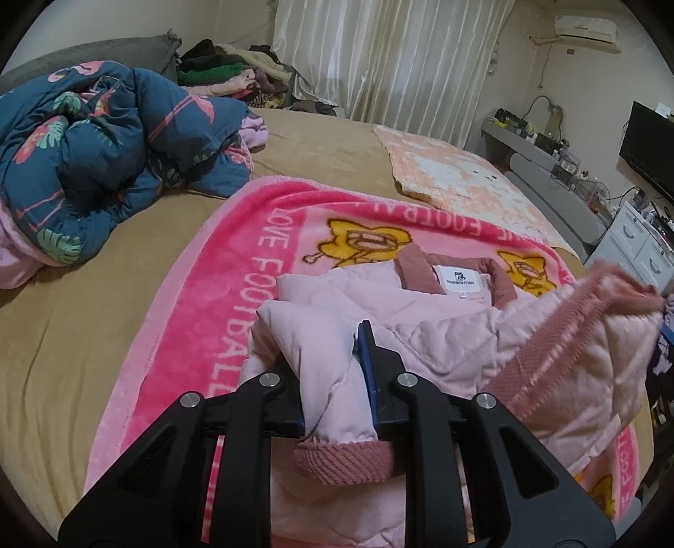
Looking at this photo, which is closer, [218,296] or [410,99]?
[218,296]

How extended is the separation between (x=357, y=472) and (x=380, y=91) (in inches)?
103.68

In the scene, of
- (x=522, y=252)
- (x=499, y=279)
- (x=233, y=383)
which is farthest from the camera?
(x=522, y=252)

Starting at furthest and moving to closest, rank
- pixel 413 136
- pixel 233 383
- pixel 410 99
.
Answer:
pixel 410 99 → pixel 413 136 → pixel 233 383

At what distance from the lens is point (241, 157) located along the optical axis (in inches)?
23.94

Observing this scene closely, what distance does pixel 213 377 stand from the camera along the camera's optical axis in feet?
0.83

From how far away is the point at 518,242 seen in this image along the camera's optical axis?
0.53m

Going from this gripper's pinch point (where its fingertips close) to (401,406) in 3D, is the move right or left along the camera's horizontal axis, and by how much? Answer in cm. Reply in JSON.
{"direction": "right", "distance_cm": 2.0}

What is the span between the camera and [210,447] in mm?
57

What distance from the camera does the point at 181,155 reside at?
1.543ft

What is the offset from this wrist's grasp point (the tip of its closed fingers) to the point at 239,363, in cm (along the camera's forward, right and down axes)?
(14.3, -11.3, 7.7)

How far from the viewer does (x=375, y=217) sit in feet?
1.68

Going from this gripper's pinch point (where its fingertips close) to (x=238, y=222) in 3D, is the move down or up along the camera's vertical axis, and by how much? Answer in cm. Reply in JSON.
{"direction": "up", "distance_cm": 11.7}

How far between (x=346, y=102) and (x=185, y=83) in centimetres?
144.6

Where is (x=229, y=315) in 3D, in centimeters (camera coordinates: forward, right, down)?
(31.9, -14.1, 6.2)

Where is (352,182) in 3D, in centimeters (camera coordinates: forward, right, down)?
(68.4, 4.4, -23.6)

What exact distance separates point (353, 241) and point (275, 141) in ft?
2.06

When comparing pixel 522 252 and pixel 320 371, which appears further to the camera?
pixel 522 252

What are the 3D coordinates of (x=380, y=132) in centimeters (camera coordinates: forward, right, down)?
(120.2, 22.5, -70.0)

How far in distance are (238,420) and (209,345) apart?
262mm

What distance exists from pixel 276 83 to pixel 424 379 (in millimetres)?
2231

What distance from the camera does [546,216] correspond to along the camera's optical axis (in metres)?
1.39

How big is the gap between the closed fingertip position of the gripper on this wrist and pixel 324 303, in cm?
11.3

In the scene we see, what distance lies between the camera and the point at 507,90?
72.08 inches

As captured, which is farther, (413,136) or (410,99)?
(410,99)

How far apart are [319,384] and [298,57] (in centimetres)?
263.6

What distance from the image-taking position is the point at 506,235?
0.54m
